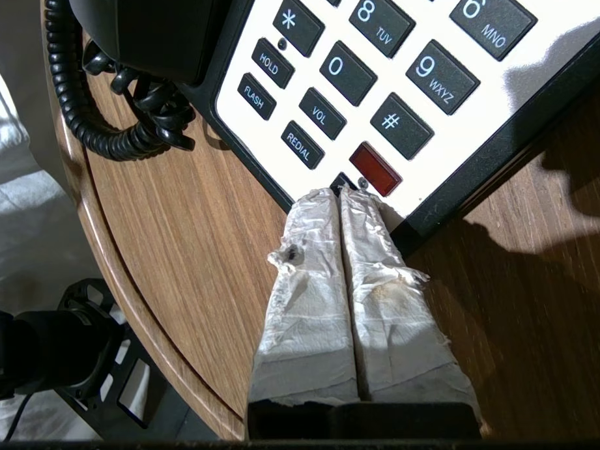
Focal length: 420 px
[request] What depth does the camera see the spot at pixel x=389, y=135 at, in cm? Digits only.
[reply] 10.6
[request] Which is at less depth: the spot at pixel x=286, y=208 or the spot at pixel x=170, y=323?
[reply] spot at pixel x=286, y=208
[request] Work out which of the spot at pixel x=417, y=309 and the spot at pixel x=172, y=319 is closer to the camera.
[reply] spot at pixel x=417, y=309
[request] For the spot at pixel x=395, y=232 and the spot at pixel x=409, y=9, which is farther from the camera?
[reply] spot at pixel x=395, y=232
